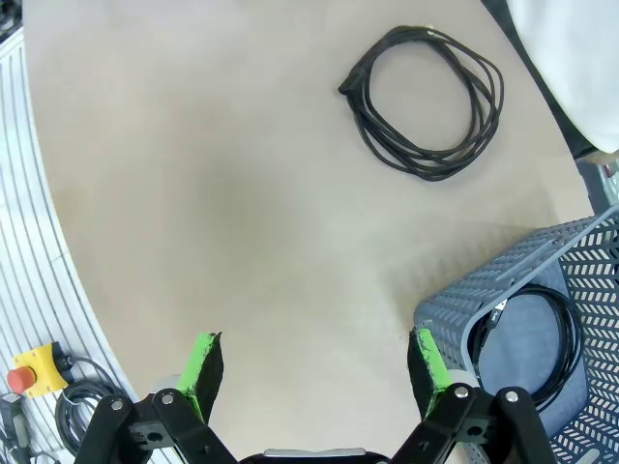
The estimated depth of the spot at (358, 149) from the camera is thirty-four centimetres.
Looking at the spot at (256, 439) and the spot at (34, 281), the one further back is the spot at (34, 281).
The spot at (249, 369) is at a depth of thirty-two centimetres.
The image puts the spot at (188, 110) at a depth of thirty-three centimetres.
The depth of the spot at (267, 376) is thirty-three centimetres.
